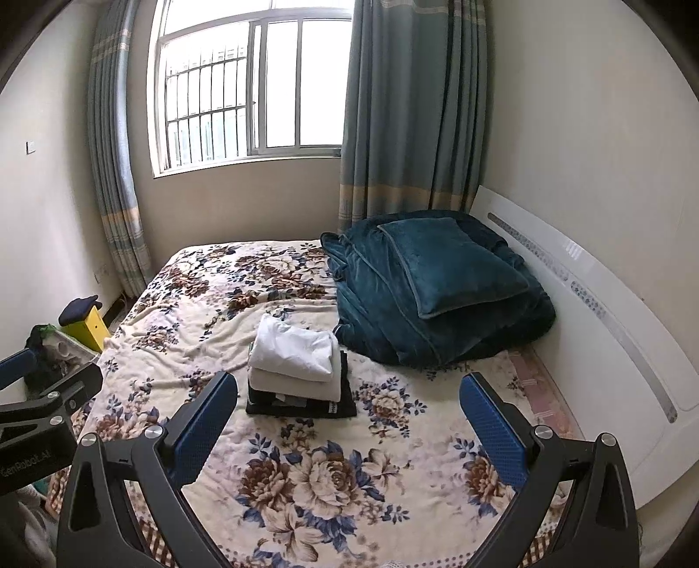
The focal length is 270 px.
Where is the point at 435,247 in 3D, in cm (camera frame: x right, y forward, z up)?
(30.3, 89.9, 16.2)

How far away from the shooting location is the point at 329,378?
0.697 m

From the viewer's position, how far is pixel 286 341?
2.454 ft

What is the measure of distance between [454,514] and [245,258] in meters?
1.340

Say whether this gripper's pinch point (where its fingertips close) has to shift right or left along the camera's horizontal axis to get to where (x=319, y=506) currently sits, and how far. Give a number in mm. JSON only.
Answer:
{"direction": "left", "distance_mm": 68}

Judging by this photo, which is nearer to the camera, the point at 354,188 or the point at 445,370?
the point at 445,370

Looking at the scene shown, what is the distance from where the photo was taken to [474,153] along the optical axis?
1277 millimetres

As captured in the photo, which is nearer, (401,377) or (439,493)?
(439,493)

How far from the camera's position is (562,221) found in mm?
710

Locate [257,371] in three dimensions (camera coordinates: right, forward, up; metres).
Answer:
(-0.234, 0.659, -0.201)

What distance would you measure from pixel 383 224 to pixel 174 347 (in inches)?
39.36

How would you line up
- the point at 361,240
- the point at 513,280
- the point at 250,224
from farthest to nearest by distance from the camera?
the point at 250,224, the point at 361,240, the point at 513,280

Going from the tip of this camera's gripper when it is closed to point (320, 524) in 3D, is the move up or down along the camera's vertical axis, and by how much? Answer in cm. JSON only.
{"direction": "down", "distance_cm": 48.2}

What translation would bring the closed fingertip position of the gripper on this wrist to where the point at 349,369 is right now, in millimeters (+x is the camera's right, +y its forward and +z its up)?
(3, 688, -195)

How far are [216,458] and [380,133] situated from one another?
1.590m

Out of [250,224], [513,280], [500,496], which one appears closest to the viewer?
[500,496]

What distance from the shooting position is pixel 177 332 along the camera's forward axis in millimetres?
877

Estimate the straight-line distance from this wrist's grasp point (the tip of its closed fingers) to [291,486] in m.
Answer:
0.594

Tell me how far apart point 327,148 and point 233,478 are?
5.396ft

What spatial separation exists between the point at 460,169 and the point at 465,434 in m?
1.349

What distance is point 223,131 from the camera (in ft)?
4.554

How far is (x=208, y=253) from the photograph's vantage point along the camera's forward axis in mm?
1339

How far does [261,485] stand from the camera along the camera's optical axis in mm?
510

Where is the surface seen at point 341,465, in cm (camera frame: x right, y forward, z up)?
(-1.6, 57.6, -42.5)

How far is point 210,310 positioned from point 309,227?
870 millimetres

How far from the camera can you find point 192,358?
794mm

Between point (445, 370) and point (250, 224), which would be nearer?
point (445, 370)
